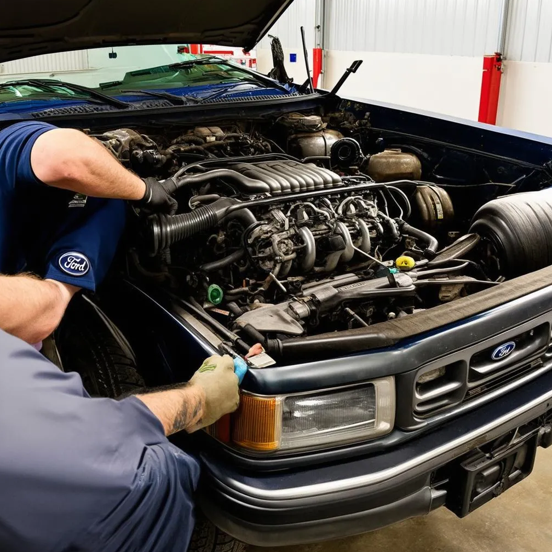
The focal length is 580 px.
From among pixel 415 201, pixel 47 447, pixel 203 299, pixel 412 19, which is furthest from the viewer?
pixel 412 19

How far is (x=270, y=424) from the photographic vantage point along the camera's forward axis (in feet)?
4.57

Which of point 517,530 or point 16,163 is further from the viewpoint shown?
point 517,530

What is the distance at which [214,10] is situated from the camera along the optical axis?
2904mm

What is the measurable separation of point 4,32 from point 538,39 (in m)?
5.29

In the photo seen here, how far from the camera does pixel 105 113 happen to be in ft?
8.21

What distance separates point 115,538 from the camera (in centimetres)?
96

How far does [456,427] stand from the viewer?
159 centimetres

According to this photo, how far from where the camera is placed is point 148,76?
3151 mm

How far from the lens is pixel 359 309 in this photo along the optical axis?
183cm

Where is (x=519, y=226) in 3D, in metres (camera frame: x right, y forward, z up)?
(0.88, 2.10, 0.18)

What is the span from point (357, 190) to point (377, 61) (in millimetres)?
6542

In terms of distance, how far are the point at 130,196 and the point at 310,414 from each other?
0.82 m

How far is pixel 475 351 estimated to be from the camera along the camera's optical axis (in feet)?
5.21

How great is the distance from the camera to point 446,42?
696cm

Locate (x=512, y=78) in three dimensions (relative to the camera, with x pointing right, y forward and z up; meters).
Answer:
(2.52, 6.23, 2.11)

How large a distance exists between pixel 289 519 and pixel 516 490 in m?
1.33

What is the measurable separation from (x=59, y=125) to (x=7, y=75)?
2.13ft

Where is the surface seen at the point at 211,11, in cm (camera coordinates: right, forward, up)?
(-32, 290, 132)

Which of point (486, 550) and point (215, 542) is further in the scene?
point (486, 550)

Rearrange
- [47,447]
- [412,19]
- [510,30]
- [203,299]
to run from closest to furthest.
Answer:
[47,447] → [203,299] → [510,30] → [412,19]

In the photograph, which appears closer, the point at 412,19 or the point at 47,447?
the point at 47,447

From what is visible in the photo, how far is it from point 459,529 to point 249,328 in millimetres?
1204
